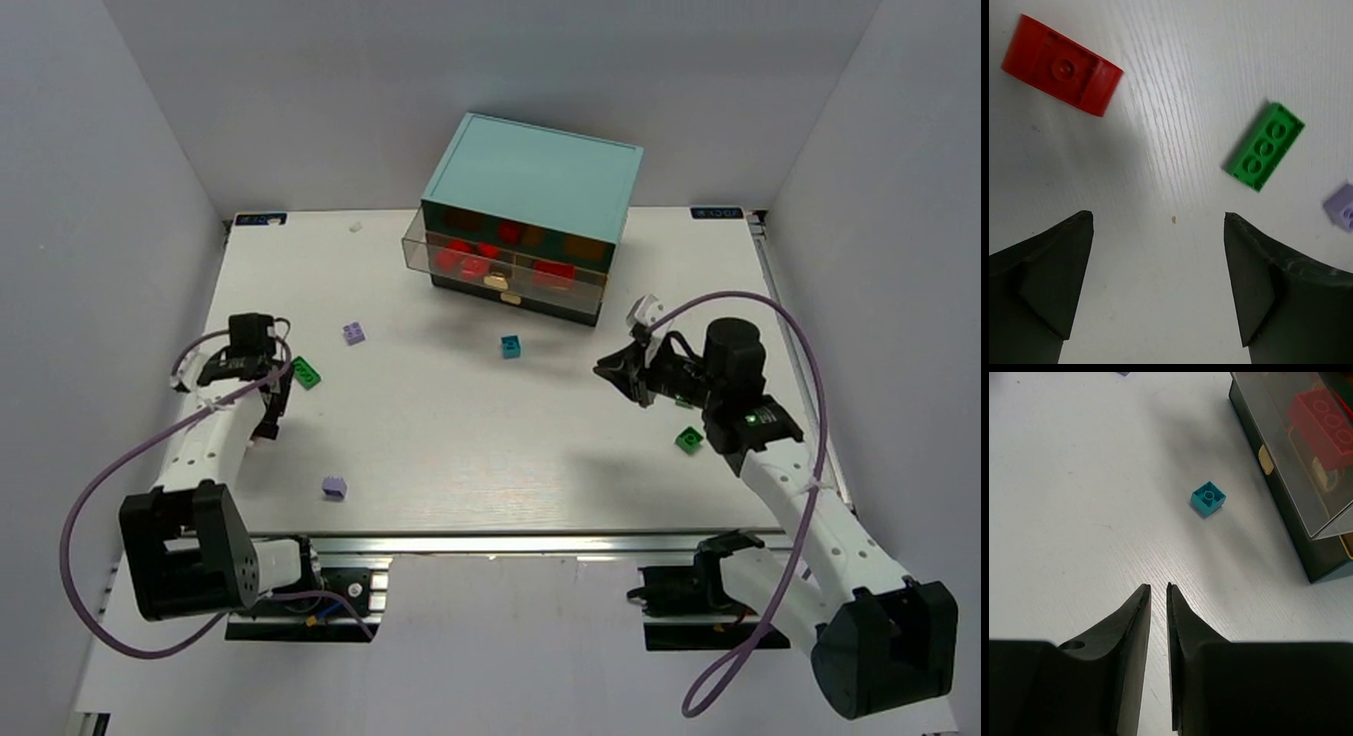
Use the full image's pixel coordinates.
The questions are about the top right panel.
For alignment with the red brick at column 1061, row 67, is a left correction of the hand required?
Yep.
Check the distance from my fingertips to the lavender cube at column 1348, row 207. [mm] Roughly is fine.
About 202 millimetres.
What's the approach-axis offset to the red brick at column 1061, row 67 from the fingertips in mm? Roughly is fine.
About 72 millimetres.
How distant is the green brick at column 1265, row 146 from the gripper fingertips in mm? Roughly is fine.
About 125 millimetres.
